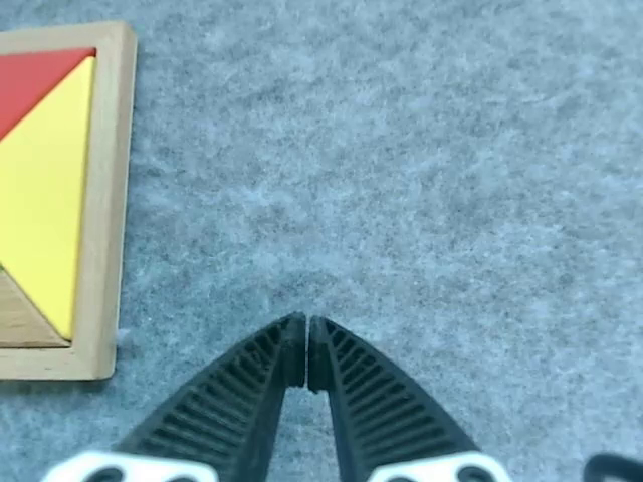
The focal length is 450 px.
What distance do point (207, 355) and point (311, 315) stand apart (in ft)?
0.114

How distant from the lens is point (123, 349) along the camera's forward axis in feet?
0.466

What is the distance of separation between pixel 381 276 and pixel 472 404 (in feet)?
0.147

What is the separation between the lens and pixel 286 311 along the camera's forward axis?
0.140 m

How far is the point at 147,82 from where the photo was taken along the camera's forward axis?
0.160m

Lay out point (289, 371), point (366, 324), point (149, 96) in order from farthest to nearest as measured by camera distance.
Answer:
point (149, 96) → point (366, 324) → point (289, 371)

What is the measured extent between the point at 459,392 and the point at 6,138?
16.5cm

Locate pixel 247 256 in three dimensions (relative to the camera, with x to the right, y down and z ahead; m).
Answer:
(-0.027, 0.005, 0.144)

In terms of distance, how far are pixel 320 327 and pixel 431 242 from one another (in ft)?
0.149

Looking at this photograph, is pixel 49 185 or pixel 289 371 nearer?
pixel 289 371

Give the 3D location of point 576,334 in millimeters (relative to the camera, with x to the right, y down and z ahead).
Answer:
(70, 27, 132)

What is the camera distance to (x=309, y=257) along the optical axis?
0.467 ft

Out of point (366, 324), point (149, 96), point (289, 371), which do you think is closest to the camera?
point (289, 371)

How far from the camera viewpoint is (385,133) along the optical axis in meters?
0.148

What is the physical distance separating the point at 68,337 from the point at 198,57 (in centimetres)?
10.1

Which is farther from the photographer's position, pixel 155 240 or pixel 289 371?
pixel 155 240

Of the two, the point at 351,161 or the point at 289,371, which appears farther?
the point at 351,161

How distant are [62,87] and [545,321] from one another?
170 millimetres

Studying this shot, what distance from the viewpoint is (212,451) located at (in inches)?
3.16

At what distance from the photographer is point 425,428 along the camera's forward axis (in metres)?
0.086

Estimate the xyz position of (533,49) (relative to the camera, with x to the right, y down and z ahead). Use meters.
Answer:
(0.065, -0.063, 0.148)

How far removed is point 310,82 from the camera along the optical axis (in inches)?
6.04

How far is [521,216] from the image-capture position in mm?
139
